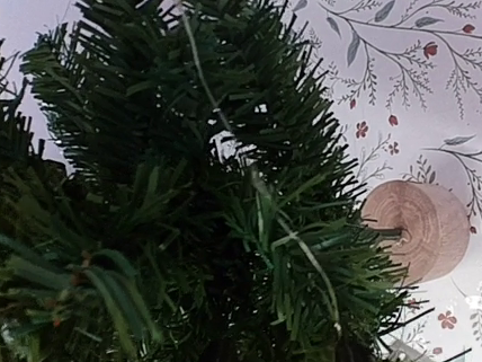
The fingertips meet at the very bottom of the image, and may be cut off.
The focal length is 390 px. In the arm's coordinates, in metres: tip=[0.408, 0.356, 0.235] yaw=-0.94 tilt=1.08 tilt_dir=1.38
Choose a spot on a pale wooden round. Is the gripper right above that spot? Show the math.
Pale wooden round: pixel (431, 217)
Going straight down, the gripper lands at: (334, 343)
Error right in the image ≈ -0.053 m, ignoring height (the point only appears right of the landing spot because of the viewpoint)
Error up in the image ≈ 0.049 m
Image right, in the arm's axes = (cos(yaw), sin(yaw)) = (cos(-0.94), sin(-0.94)) = (0.590, -0.808)
Image up, in the arm's axes = (-sin(yaw), cos(yaw)) = (0.808, 0.590)
Move = error right · image right + error up · image up = -0.053 · (0.590, -0.808) + 0.049 · (0.808, 0.590) = (0.008, 0.072) m
New position = tip + move = (0.408, 0.356) + (0.008, 0.072) = (0.416, 0.428) m
Length of the move = √(0.008² + 0.072²) = 0.072 m
Lined up (within 0.02 m)? 0.072 ≥ 0.02, so no
